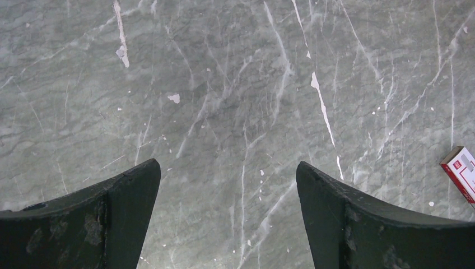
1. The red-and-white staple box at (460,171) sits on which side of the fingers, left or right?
right
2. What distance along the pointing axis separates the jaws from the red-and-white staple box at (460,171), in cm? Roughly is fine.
9 cm
